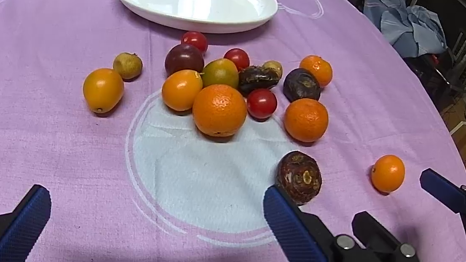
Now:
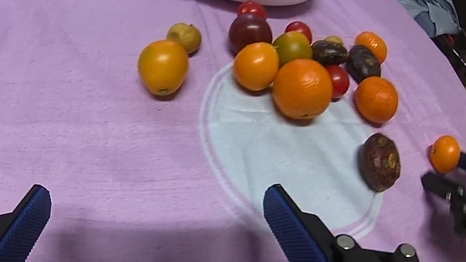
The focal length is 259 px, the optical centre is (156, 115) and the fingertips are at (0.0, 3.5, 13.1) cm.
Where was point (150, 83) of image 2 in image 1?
[90, 103]
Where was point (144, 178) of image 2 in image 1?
[76, 176]
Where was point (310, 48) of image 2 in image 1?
[237, 74]
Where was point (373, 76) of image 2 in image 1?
[306, 97]
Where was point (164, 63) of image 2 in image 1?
[101, 87]
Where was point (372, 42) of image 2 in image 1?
[315, 65]
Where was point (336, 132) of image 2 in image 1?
[257, 149]
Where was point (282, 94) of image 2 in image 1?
[196, 115]
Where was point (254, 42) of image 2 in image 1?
[182, 69]
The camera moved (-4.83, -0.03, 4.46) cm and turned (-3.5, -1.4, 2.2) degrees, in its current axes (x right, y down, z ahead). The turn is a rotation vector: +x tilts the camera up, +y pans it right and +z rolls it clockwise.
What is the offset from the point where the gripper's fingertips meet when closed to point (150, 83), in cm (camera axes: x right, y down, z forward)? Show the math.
Same point in image 1: (90, 103)
Lens distortion: small
Corrected for the turn = (90, 103) rotated by (3.5, 1.4, -2.2) degrees = (96, 90)
Shift in x = 96 − 150 = -54 px
Pixels from centre = 96 − 156 = -60 px
Depth = (focal length × move right − pixels from centre × move ahead) ÷ shift = (259 × (-4.83) − (-60) × 4.46) ÷ (-54) = (-1250.97 − (-267.6)) ÷ (-54) = -983.37 ÷ (-54) = 18.2 cm
Right of the camera = (x − centre x) × depth ÷ focal length = (150 − 156) × 18.2 ÷ 259 = -0.4 cm
Down from the camera = (y − centre y) × depth ÷ focal length = (83 − 115) × 18.2 ÷ 259 = -2.2 cm
Offset = (right, down, depth) − fingertips = (-0.4, -2.2, 18.2) − (0.0, 3.5, 13.1) = (-0.4, -5.7, 5.1) cm
Between the fingers? no
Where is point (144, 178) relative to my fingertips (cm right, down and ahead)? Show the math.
Same point in image 1: (76, 176)
Lens distortion: too large to triangulate
Depth by eye ≈ 15.0 cm
Right of the camera = (x − centre x) × depth ÷ focal length = (144 − 156) × 15.0 ÷ 259 = -0.7 cm
Down from the camera = (y − centre y) × depth ÷ focal length = (178 − 115) × 15.0 ÷ 259 = 3.6 cm
Offset = (right, down, depth) − fingertips = (-0.7, 3.6, 15.0) − (0.0, 3.5, 13.1) = (-0.7, 0.1, 1.9) cm
Between the fingers? no
